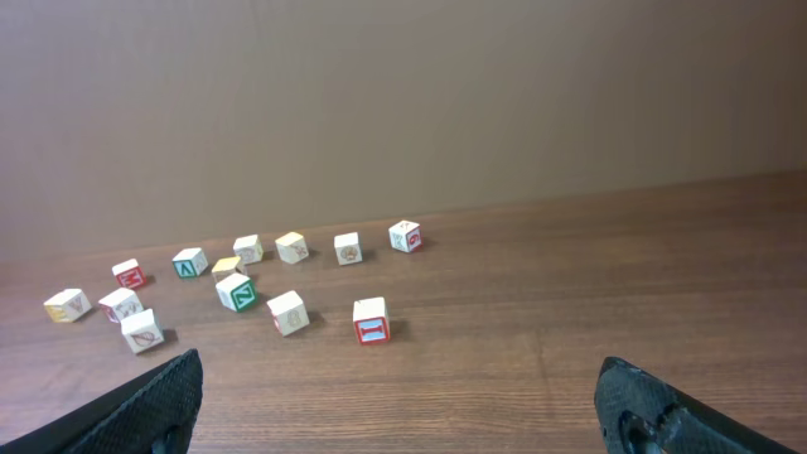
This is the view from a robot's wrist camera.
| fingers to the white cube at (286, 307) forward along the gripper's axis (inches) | 10.5 |
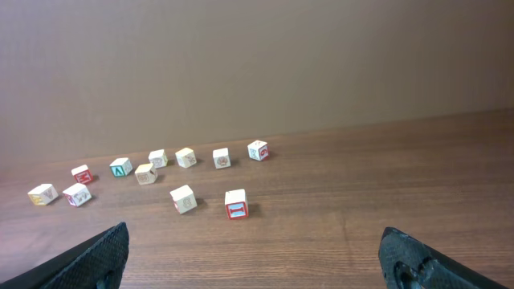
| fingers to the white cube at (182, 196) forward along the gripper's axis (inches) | 10.4 |
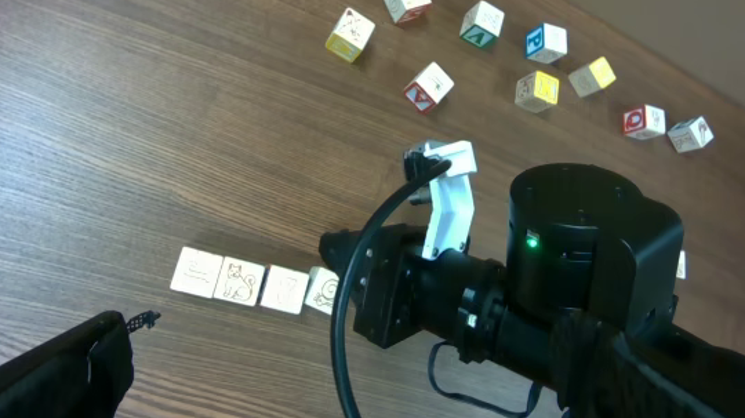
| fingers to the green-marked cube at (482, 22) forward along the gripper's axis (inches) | 15.6 |
